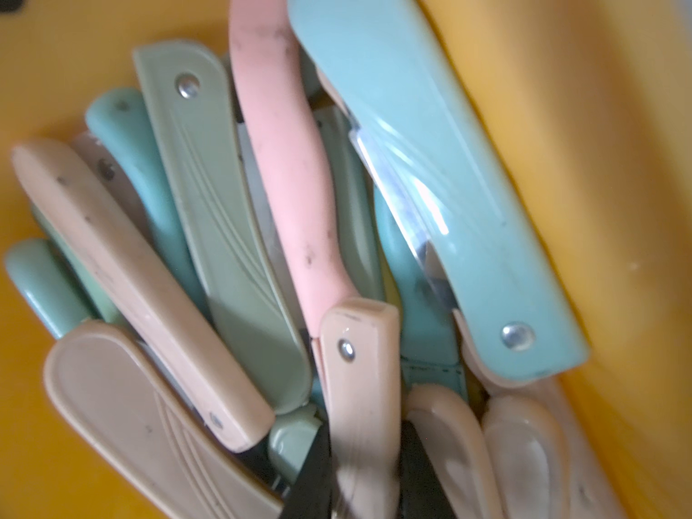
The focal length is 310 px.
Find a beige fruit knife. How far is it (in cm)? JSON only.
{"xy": [360, 360], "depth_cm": 7.3}
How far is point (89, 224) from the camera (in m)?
0.08
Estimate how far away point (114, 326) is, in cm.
8.5
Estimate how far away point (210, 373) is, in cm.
7.9
